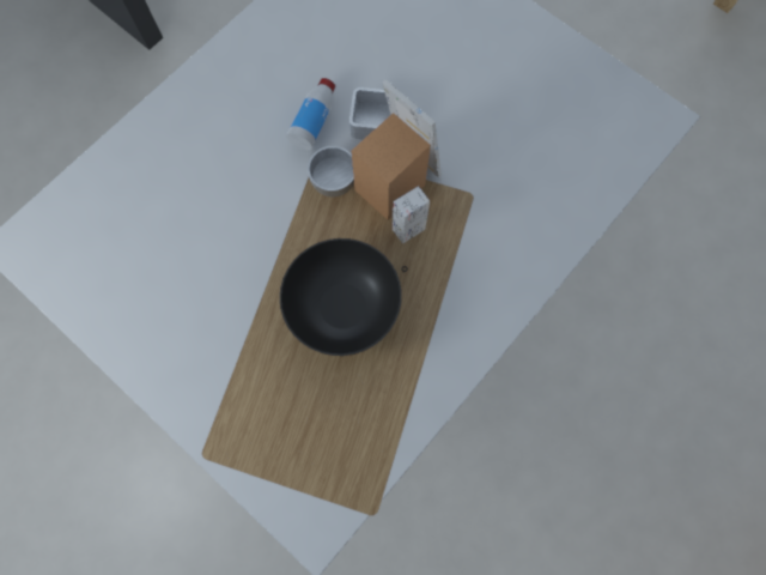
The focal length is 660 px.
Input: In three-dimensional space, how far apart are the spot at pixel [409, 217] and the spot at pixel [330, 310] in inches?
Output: 7.9 in
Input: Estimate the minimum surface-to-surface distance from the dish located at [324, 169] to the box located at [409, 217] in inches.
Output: 4.0 in
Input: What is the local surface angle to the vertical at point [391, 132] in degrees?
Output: 90°
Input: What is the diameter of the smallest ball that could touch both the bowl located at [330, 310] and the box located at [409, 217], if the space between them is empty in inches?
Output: 2.1 in
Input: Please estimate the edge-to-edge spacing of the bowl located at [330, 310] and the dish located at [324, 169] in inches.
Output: 4.1 in
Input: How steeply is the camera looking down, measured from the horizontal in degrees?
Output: 73°
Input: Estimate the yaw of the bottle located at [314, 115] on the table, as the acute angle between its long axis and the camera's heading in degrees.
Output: 22°
